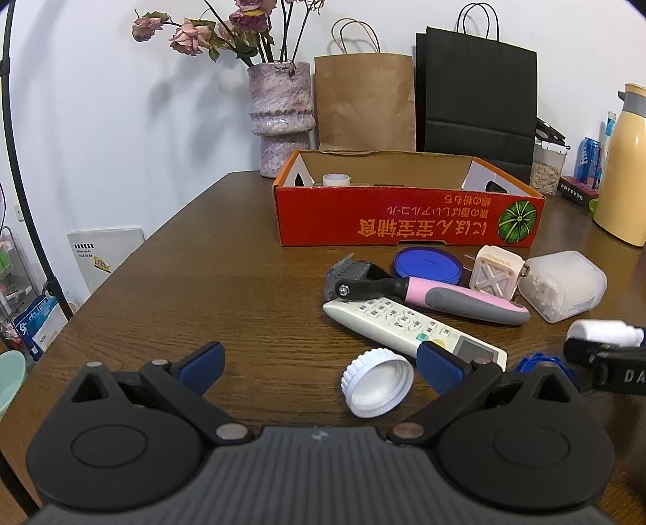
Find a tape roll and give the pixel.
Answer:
[336,179]

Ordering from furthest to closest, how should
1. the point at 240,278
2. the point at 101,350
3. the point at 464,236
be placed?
1. the point at 464,236
2. the point at 240,278
3. the point at 101,350

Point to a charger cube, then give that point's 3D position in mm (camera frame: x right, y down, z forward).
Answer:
(494,273), at (150, 3, 230)

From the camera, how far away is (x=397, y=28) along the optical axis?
1.587 feet

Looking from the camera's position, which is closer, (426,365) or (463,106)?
(426,365)

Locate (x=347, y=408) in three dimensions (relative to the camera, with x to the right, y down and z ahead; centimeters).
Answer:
(1.5, 8.3, 16.7)

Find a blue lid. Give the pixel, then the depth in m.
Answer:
(428,262), 0.274 m

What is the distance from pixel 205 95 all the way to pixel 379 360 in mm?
723

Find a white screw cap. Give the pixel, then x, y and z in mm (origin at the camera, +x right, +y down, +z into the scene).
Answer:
(378, 381), at (32, 63, 160)

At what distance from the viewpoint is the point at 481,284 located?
0.798 feet

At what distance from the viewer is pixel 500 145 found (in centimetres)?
49.7

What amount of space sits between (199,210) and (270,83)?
0.269 m

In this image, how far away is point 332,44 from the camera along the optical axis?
1.716 feet

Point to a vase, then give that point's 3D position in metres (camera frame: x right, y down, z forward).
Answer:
[280,117], at (-0.078, -0.285, 0.512)

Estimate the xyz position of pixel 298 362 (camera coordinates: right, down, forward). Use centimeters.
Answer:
(-1.6, 6.3, 20.0)

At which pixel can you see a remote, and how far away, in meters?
(407,323), 0.196 meters

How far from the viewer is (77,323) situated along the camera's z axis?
22.6 centimetres

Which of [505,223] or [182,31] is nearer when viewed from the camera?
[505,223]

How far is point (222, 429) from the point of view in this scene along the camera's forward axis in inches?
2.33

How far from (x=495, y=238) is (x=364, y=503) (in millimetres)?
358

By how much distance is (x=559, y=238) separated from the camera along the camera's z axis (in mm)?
355

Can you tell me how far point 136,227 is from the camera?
814mm

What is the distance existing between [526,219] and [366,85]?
40.9cm
